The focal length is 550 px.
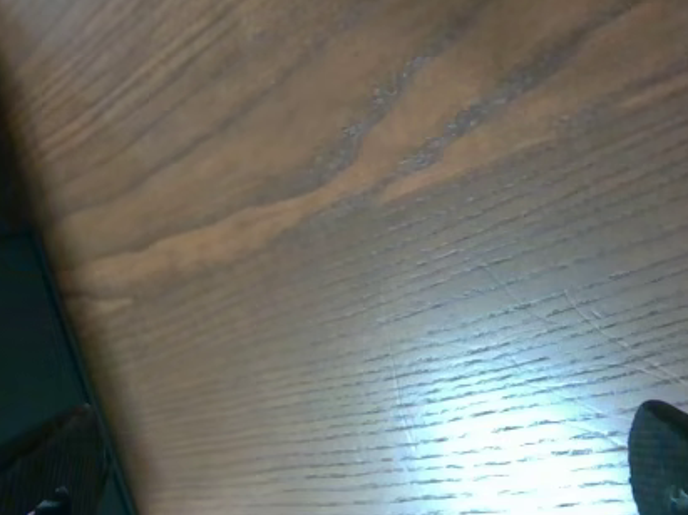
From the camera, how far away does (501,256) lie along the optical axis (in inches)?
6.28

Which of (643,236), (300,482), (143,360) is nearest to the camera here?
(643,236)

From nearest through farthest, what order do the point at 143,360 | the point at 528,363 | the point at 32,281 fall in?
the point at 528,363, the point at 143,360, the point at 32,281

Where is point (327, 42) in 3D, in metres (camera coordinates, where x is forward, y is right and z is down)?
(0.175, -0.005, -0.070)

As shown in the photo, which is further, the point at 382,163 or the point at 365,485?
the point at 365,485

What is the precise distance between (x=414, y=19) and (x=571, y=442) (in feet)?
0.44

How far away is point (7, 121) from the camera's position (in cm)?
27.9

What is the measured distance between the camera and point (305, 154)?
18.8cm

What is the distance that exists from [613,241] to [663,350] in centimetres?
3.2

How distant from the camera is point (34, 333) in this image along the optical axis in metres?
0.28

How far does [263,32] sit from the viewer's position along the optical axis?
0.613ft

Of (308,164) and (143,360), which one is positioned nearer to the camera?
(308,164)

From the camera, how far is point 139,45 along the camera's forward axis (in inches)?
8.65

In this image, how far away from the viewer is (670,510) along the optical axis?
0.08 meters

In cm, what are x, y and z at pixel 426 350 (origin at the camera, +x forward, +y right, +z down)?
(17.9, 2.7, 3.1)

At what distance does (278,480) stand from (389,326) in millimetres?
93

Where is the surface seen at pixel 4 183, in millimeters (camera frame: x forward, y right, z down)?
(292, -181, -40)

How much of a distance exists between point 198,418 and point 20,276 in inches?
4.75

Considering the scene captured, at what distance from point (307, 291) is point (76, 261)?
0.457ft

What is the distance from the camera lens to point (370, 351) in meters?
0.19

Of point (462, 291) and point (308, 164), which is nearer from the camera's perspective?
point (462, 291)

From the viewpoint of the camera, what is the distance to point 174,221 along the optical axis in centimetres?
22.9

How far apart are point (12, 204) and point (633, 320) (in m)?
0.30
